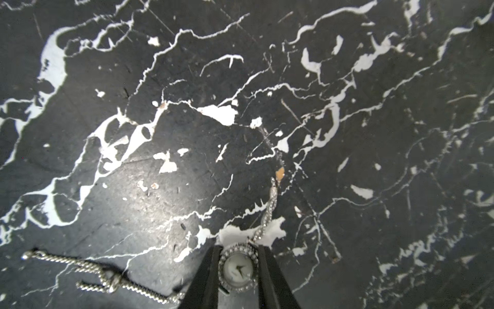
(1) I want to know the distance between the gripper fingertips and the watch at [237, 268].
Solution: 0.9 centimeters.
